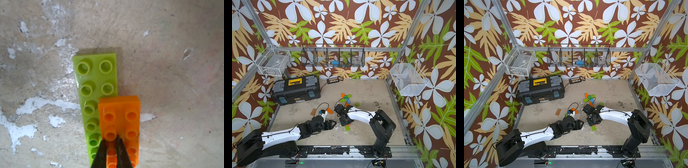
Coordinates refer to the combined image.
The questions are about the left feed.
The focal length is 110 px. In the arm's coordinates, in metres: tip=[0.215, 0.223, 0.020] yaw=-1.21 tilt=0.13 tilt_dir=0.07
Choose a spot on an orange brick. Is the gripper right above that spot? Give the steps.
Orange brick: pixel (120, 120)
Spot straight below the gripper: (111, 145)
Offset right in the picture ≈ 0.006 m
Offset up in the picture ≈ 0.024 m
Picture right, in the arm's axes = (cos(yaw), sin(yaw)) = (cos(-1.21), sin(-1.21)) = (0.353, -0.936)
Picture up, in the arm's axes = (-sin(yaw), cos(yaw)) = (0.936, 0.353)
Move = offset right × picture right + offset up × picture up = 0.006 × (0.353, -0.936) + 0.024 × (0.936, 0.353) = (0.025, 0.003) m
Goal = tip + move = (0.215, 0.223) + (0.025, 0.003) = (0.240, 0.226) m
Distance to move = √(0.025² + 0.003²) = 0.025 m
Lined up (within 0.02 m)? 0.025 ≥ 0.02, so no
